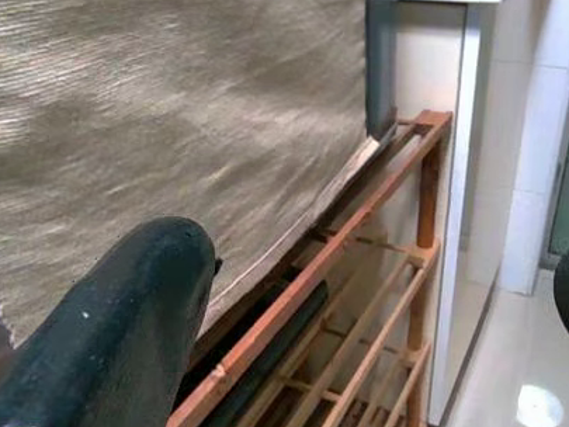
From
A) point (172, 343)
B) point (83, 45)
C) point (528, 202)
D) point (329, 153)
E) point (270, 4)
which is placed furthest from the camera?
point (528, 202)

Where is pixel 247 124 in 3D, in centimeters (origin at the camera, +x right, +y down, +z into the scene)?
(-1.9, -4.8, 30.2)

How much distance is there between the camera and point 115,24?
0.718ft

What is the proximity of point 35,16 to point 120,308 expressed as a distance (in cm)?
15.8

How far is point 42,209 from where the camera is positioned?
216mm

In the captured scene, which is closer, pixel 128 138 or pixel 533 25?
pixel 128 138

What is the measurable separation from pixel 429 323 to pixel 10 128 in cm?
67.8

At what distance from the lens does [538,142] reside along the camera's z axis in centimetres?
100.0

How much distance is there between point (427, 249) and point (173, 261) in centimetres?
65.0

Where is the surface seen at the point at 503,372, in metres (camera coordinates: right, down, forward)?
(0.406, 0.296, 1.005)

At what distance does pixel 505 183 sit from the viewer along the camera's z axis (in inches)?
37.20

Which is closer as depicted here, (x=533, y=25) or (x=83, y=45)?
(x=83, y=45)

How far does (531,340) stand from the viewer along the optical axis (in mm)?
1059

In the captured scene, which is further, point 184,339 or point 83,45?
point 83,45

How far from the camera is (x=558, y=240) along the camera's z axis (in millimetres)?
1242

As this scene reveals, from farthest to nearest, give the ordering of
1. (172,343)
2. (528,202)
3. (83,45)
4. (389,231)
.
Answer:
(528,202)
(389,231)
(83,45)
(172,343)

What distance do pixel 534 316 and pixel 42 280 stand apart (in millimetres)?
1089

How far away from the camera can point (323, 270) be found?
0.397m

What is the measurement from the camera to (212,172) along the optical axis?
0.933 feet

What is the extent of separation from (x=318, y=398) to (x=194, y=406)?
25.8 cm

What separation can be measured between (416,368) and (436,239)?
0.637 feet

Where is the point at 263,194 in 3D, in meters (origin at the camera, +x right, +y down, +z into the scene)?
(-0.012, -0.011, 0.329)

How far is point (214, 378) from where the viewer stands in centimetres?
30.4
